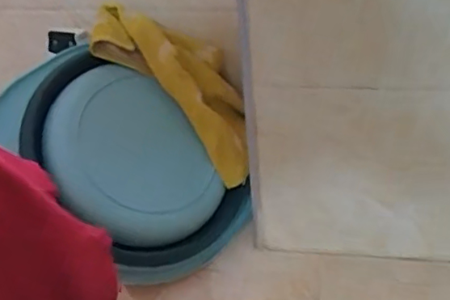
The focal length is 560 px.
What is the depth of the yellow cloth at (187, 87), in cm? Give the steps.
Edge pixels: (96, 14), (248, 168)
Real size ≈ 34.6 cm
Size in pixels = √((248 − 96)² + (168 − 14)²) = 216 px
Depth = focal length × real size / size in pixels = 560 × 34.6 / 216 = 89.7 cm
